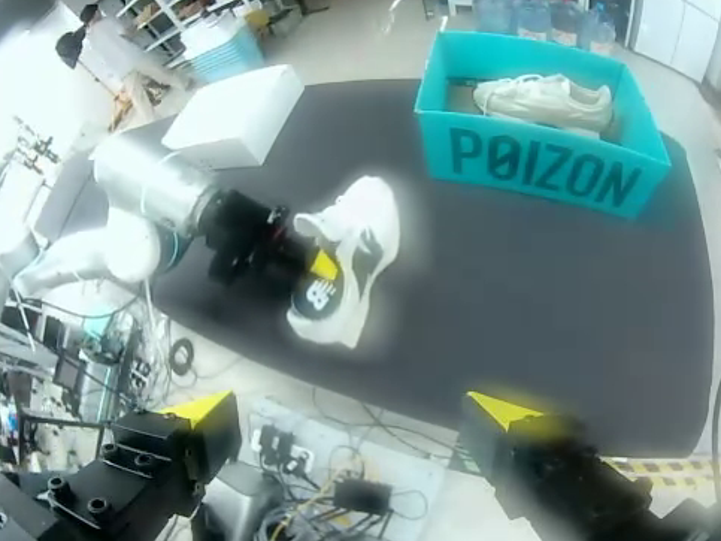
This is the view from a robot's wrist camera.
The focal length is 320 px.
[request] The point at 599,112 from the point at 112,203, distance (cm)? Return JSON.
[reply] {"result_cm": 80.0}
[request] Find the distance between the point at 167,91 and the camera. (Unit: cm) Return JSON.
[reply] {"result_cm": 313.5}
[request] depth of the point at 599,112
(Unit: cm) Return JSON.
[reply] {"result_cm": 39.4}
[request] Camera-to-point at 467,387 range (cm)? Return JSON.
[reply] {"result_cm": 40.1}
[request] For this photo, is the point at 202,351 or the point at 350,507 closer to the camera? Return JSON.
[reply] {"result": "point at 350,507"}
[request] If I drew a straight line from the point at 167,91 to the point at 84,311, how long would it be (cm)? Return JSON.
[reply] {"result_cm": 303.9}
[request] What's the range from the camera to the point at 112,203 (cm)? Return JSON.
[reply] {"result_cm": 33.2}
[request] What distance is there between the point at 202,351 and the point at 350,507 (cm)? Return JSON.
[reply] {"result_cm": 106.2}
